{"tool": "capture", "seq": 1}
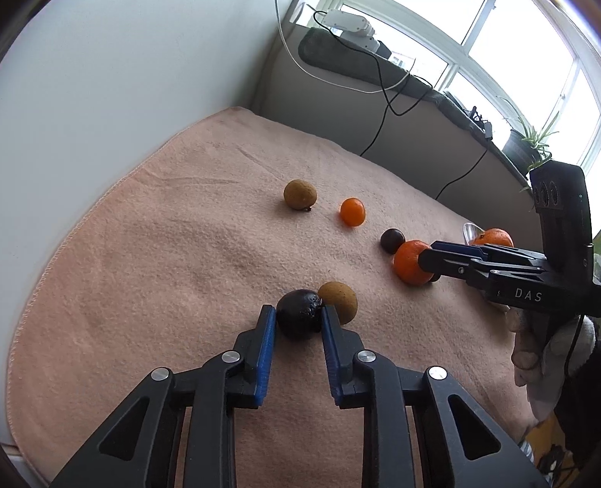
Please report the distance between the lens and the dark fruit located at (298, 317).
4.5 inches.
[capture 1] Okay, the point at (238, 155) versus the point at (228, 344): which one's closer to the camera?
The point at (228, 344).
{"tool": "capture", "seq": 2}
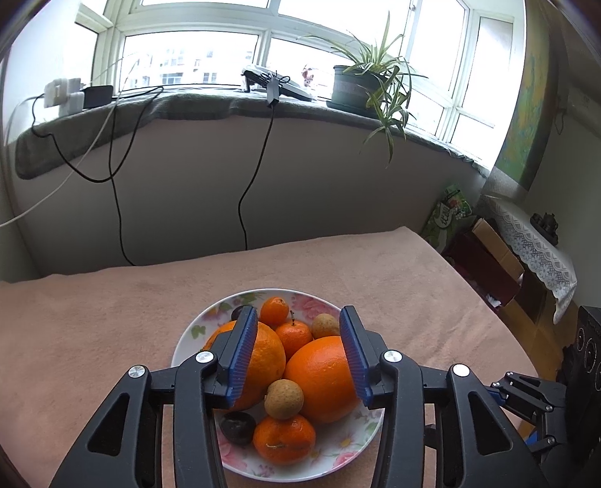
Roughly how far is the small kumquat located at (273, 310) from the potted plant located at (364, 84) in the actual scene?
19.1 inches.
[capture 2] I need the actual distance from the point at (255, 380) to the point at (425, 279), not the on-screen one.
12.7 inches.
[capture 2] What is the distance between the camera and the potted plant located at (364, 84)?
16.3 inches.
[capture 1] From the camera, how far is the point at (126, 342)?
3.3 inches.
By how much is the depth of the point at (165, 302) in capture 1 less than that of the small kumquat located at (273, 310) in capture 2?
3.8 inches.
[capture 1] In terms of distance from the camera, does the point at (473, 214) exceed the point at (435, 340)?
Yep.
